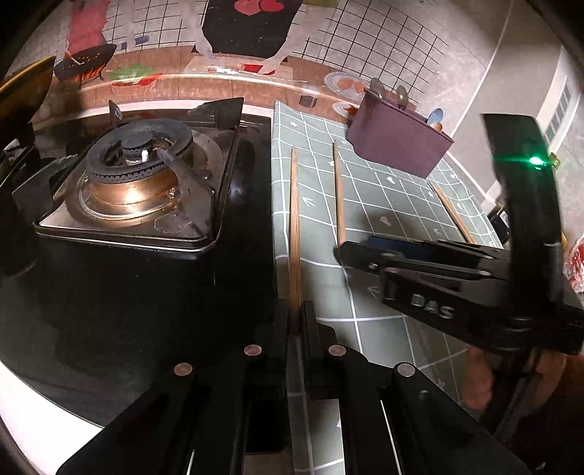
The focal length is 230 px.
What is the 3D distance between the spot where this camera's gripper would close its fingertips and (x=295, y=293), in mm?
15

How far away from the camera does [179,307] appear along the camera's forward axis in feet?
0.40

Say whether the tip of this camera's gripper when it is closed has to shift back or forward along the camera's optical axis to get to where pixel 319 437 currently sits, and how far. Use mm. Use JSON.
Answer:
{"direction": "back", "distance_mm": 40}

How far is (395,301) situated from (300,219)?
0.397 ft

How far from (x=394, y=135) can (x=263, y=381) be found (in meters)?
0.37

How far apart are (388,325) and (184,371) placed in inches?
5.92

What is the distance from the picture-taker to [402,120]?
279 mm

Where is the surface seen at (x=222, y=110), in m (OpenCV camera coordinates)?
(-0.084, -0.163, 0.223)

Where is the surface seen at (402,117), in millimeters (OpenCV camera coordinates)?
(168, -199, 273)

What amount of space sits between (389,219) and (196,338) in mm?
235

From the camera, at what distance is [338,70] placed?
1.091ft

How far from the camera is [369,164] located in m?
0.33

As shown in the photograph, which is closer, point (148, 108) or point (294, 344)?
point (294, 344)

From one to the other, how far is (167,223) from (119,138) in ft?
0.40

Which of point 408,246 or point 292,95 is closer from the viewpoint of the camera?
point 408,246

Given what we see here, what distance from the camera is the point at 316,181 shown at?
9.84 inches

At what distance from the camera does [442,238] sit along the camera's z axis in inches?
10.54

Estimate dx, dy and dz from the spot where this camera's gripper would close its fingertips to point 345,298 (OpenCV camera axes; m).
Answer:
(0.040, 0.004, 0.033)

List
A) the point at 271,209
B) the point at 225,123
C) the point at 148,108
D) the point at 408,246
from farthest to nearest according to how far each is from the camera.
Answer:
the point at 148,108 → the point at 225,123 → the point at 271,209 → the point at 408,246

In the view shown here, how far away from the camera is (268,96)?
362 millimetres

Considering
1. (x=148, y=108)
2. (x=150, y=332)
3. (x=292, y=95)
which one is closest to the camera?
(x=150, y=332)

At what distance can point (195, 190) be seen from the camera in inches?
4.83

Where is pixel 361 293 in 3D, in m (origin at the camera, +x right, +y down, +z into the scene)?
(0.054, 0.037, 0.171)

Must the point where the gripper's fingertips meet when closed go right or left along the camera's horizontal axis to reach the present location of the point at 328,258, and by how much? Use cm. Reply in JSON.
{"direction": "right", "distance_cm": 2.9}

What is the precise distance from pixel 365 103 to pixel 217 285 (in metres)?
0.35

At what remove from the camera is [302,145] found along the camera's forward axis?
0.983 ft

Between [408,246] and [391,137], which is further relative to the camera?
[391,137]
